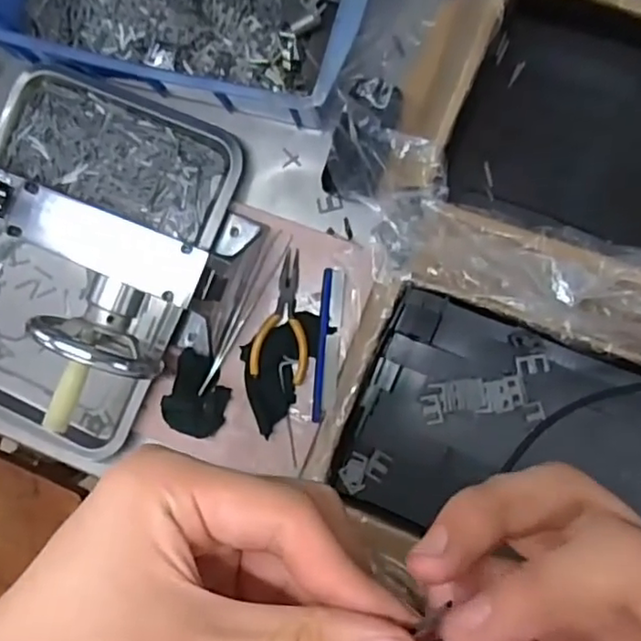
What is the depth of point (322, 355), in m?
0.591
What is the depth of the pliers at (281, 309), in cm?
59.6
